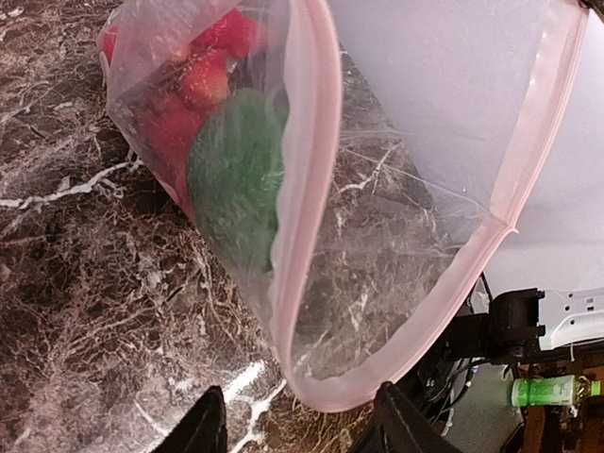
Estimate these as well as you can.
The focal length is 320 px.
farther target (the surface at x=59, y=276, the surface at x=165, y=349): The surface at x=165, y=349.
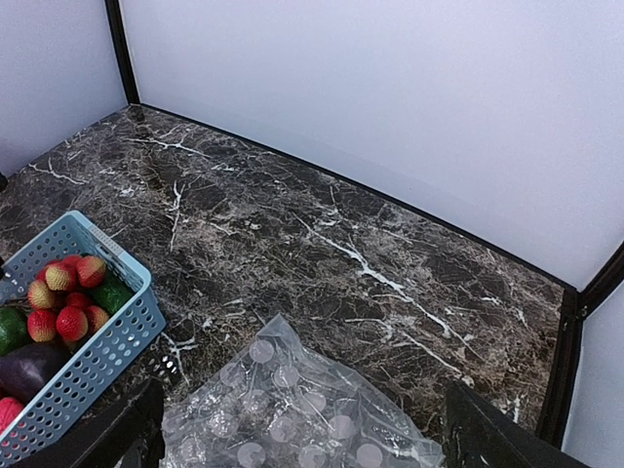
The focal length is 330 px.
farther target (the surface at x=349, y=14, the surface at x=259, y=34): The surface at x=259, y=34.
